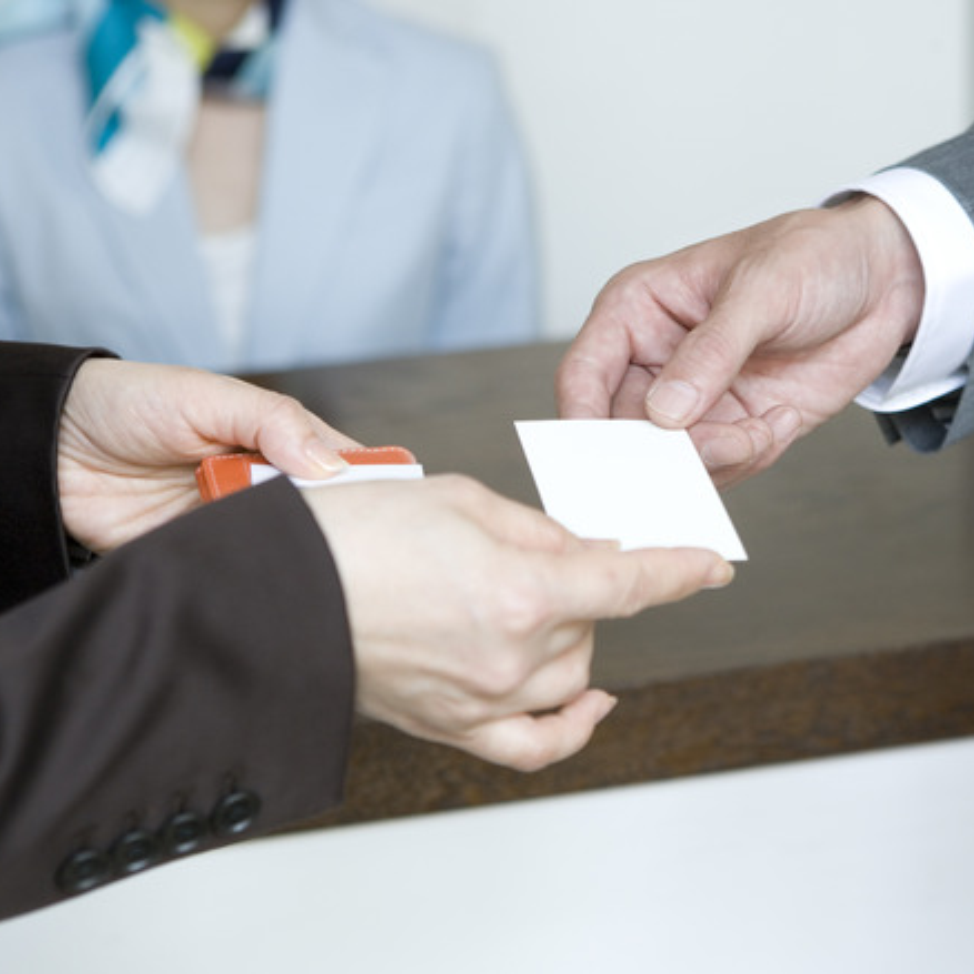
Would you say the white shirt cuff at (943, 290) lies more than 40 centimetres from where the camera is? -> Yep
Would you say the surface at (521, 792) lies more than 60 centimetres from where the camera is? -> Yep
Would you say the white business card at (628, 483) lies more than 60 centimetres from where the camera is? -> Yep
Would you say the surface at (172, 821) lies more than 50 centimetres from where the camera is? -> Yep
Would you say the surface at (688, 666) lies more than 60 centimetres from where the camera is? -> Yep
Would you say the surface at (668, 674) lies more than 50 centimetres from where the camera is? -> Yep
